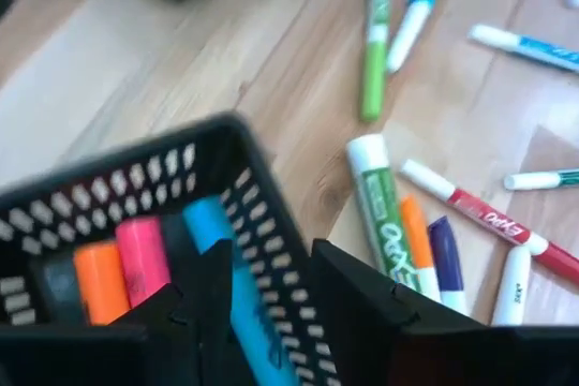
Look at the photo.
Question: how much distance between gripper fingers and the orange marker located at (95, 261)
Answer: 2.9 inches

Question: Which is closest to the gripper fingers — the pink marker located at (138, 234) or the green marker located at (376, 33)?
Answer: the pink marker

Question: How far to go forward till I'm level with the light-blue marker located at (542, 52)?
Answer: 5.6 inches

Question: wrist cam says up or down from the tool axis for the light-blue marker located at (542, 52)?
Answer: up

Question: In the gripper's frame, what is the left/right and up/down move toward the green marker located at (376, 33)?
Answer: 2.7 inches to the right, 3.0 inches up

